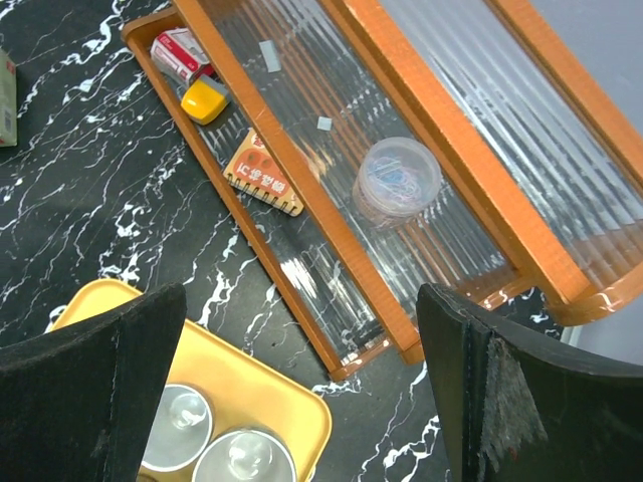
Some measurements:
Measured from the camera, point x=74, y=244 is 43.9 centimeters away.
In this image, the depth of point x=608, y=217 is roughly 20.9 centimeters.
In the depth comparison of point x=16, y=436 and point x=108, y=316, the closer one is point x=16, y=436.
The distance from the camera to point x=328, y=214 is 32.2 centimeters.
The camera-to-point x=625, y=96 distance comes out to 47.5 centimeters.
